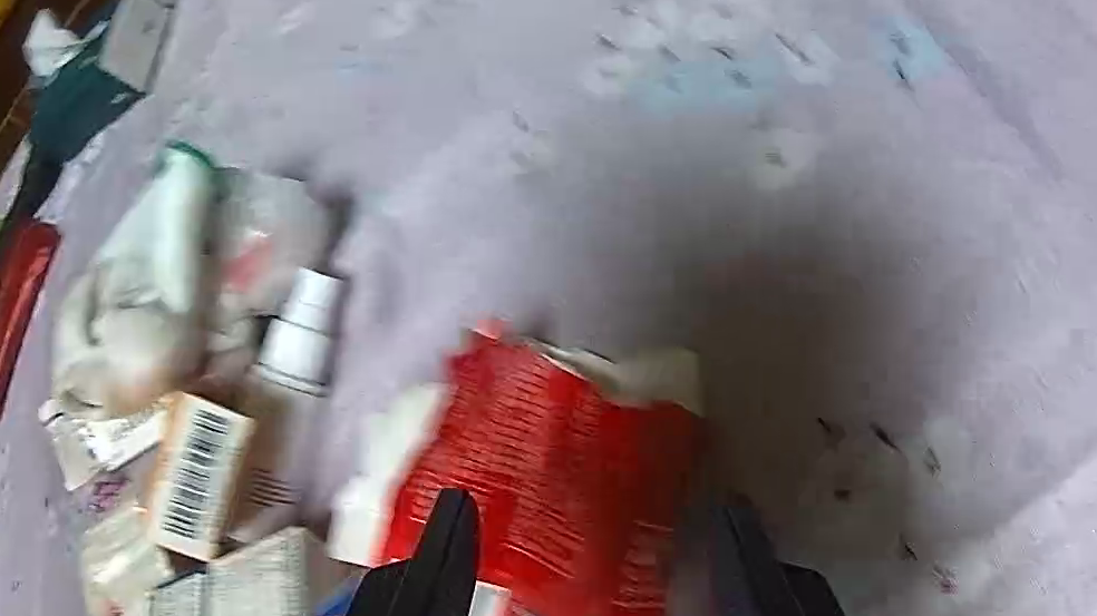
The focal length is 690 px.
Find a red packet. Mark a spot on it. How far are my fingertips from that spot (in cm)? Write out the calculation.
Where the fingertips would meet: pixel (595, 518), depth ≈ 12.9 cm
Red packet: pixel (580, 479), depth ≈ 15.4 cm
Ahead = object depth − fingertip depth = 15.4 − 12.9 = 2.5 cm
Right of the fingertips ≈ -0.3 cm
Down from the fingertips ≈ -0.2 cm
Total distance = √(ahead² + right² + down²) = √(2.5² + (-0.3)² + (-0.2)²) = 2.5 cm
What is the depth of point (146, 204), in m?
0.201
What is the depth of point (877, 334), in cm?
15.8
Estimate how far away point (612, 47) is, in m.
0.218
